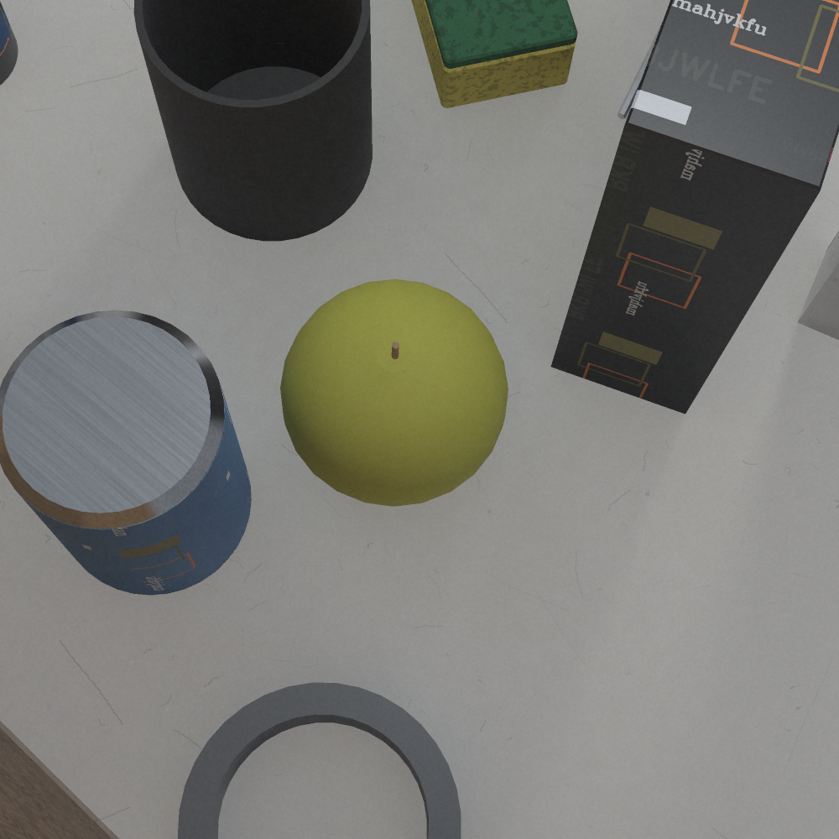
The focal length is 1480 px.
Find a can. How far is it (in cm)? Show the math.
Position in the image: (126, 450)
Edge pixels: (14, 488), (232, 421)
Span in the image = √((232 − 14)² + (488 − 421)²) = 228 px
Actual span ≈ 7.2 cm
Depth = focal length × actual span ÷ span in the image = 1480 × 7.2 ÷ 228 = 46.7 cm
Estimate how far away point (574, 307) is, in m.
0.535
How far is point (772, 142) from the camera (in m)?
0.411
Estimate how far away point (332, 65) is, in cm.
61.5
